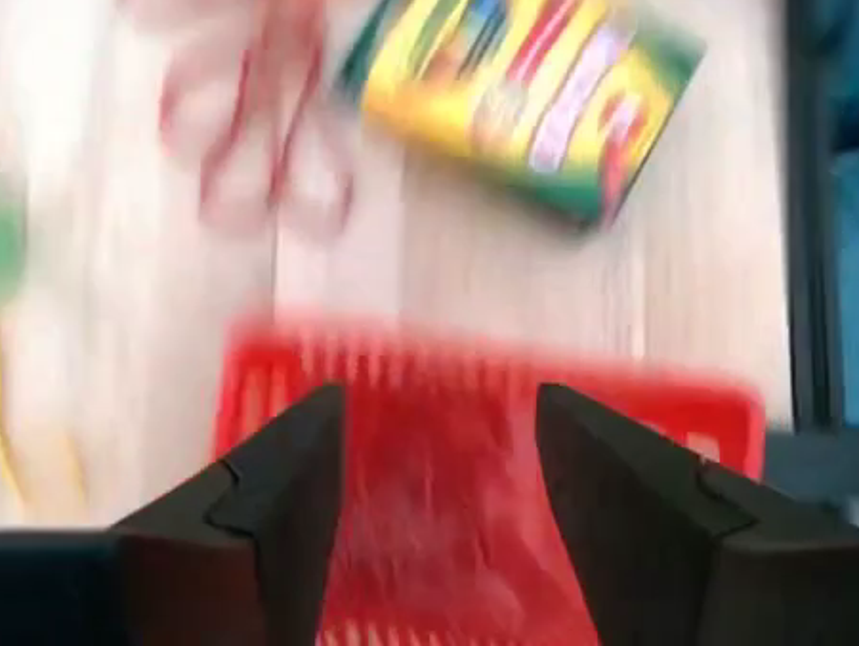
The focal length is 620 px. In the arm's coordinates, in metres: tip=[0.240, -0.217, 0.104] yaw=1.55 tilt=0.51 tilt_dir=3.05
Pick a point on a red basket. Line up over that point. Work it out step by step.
Red basket: pixel (449, 566)
Spot straight below the gripper: (405, 412)
Error right in the image ~ 0.016 m
Error up in the image ~ -0.054 m
Image right, in the arm's axes = (cos(yaw), sin(yaw)) = (cos(1.55), sin(1.55)) = (0.021, 1.000)
Image up, in the arm's axes = (-sin(yaw), cos(yaw)) = (-1.000, 0.021)
Move = error right * image right + error up * image up = 0.016 * (0.021, 1.000) + (-0.054) * (-1.000, 0.021) = (0.054, 0.015) m
New position = tip + move = (0.240, -0.217) + (0.054, 0.015) = (0.294, -0.202) m
Distance to move = sqrt(0.054**2 + 0.015**2) = 0.056 m
Lined up before the move (within 0.02 m)? 0.056 >= 0.02, so no
